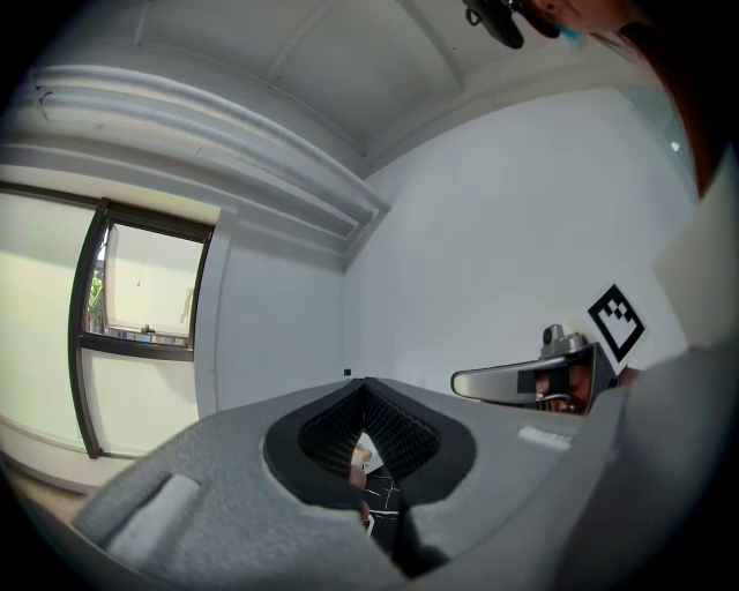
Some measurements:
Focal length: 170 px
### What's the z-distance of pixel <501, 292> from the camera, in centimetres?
70

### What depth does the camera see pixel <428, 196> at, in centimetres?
106

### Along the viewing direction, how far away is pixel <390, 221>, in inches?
50

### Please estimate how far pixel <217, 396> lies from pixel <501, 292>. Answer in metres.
1.64

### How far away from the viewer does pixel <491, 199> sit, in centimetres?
77

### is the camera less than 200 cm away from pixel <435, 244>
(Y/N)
Y

